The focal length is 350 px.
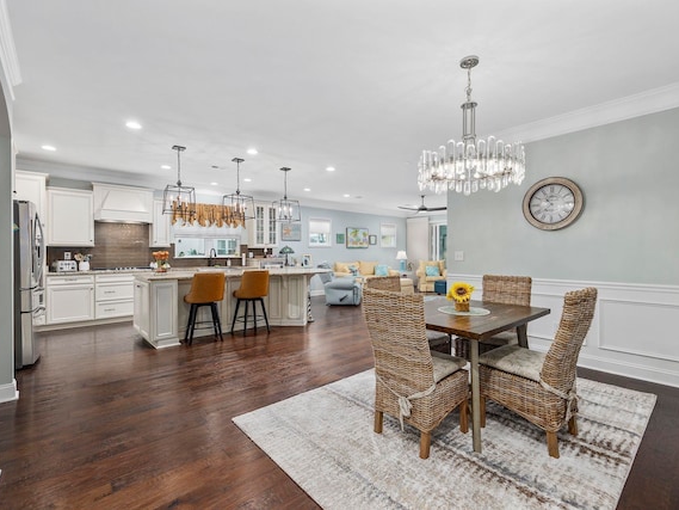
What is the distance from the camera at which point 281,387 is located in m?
3.11

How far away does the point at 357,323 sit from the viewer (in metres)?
5.87

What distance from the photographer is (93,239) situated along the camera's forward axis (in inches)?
233

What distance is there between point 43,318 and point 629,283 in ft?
24.1

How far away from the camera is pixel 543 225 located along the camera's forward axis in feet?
12.4

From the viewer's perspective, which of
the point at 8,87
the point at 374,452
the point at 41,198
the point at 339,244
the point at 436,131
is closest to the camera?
the point at 374,452

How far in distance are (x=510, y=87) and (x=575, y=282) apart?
2.08m

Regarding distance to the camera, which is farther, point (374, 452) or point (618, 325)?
point (618, 325)

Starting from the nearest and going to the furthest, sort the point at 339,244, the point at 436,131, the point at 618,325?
1. the point at 618,325
2. the point at 436,131
3. the point at 339,244

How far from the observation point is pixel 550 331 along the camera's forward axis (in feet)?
12.6

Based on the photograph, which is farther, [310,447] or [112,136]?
[112,136]

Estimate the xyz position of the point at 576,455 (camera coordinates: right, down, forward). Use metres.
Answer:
(1.38, 1.17, 2.04)

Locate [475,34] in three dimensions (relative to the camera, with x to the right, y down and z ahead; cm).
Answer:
(87, -141, 224)

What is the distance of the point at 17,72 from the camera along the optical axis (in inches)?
104

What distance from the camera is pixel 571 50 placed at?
243cm

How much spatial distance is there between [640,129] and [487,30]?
6.99 feet

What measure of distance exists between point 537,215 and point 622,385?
1785 mm

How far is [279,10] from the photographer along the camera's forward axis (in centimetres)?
204

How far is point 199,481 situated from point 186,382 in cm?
151

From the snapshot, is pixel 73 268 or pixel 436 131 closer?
pixel 436 131

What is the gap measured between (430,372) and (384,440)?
0.61 meters

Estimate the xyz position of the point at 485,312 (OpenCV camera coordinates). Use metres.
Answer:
(1.09, 0.43, 2.62)

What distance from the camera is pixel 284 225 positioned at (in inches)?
345
